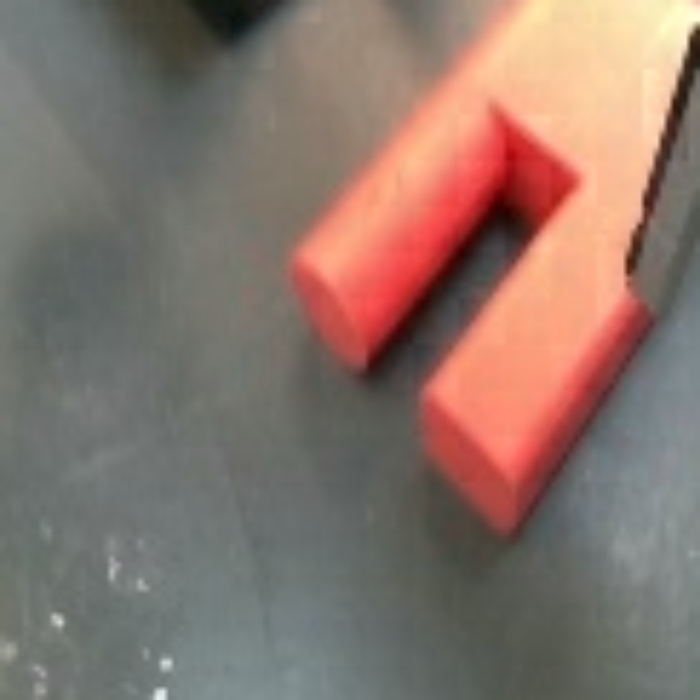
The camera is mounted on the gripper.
1. in the picture how much farther away the point at (37, 77) is than the point at (134, 318)
[cm] Roughly is fine.
3 centimeters
2. I'd like the distance from the camera to the point at (484, 668). [cm] Roughly is fine.
18 centimeters
3. how far is it the point at (582, 289) to the point at (134, 318)
[cm] Roughly is fine.
10 centimeters
4. Would you say the point at (484, 347) lies more than 24 centimeters from where the camera is?
no
5. In this picture, how far from the camera is the point at (536, 83) in cm? Roughly is fine.
20 centimeters
6. I'd like the distance from the camera to the point at (582, 289). [cm] Roughly is fine.
18 centimeters
7. Distance of the point at (370, 433) from the lens in cm? Roughly is fine.
20 centimeters
